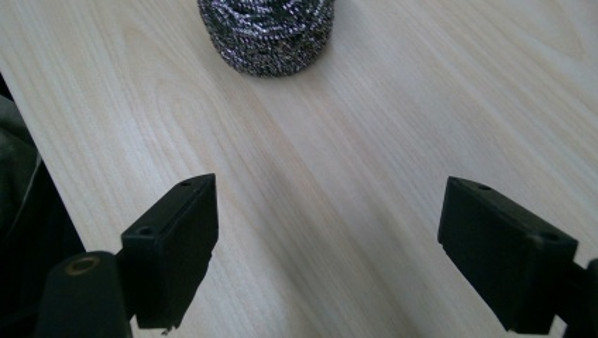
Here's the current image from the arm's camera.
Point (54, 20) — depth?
6.5 in
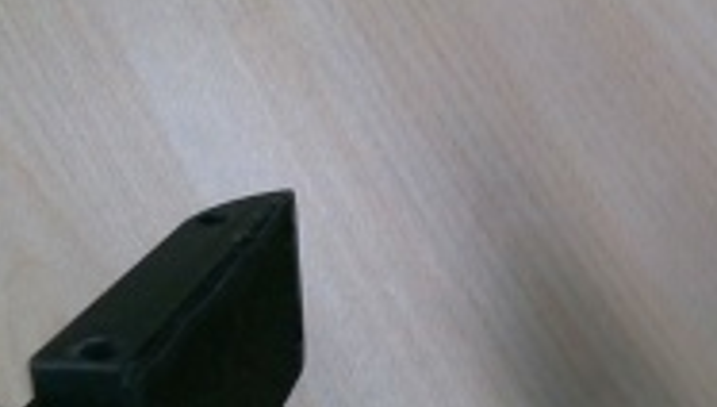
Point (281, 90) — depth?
6.1 in
